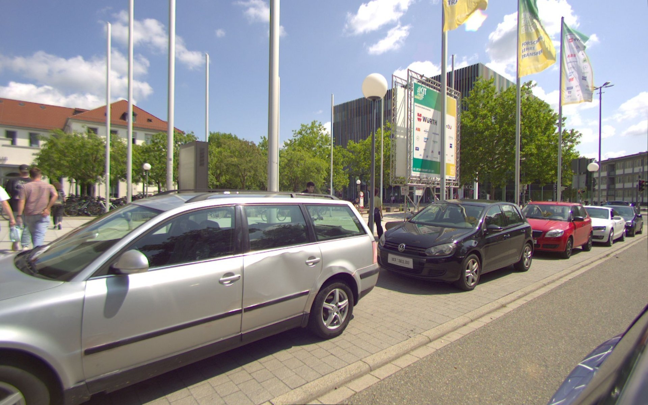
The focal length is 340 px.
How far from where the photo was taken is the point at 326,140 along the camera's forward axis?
167ft

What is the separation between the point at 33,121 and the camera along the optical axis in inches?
2160

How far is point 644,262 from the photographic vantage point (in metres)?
8.72

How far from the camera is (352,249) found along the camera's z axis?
353 inches

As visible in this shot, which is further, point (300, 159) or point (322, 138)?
point (322, 138)

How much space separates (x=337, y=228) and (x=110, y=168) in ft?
47.5

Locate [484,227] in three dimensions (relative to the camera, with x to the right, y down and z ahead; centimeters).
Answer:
(295, 51, 599)

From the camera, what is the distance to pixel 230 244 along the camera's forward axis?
437 centimetres

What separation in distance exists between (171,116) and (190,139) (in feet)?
50.4

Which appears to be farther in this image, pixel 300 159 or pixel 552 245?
pixel 300 159

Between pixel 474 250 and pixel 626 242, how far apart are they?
12.0 metres

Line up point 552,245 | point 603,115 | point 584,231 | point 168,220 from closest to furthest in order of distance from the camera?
point 168,220, point 552,245, point 584,231, point 603,115

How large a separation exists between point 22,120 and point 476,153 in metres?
66.9

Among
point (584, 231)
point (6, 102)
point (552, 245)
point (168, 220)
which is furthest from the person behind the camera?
point (6, 102)

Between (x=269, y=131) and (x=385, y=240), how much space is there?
2796mm

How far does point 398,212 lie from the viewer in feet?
109

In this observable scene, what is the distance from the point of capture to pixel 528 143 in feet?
84.3

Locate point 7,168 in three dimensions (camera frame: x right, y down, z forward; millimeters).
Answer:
(-32496, -3060, 34882)

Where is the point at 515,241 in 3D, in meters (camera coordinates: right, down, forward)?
(3.87, 0.81, 6.63)

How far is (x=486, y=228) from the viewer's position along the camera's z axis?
6.04 m

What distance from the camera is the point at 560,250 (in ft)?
29.3

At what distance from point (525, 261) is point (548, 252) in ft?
11.2

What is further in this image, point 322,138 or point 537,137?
point 322,138
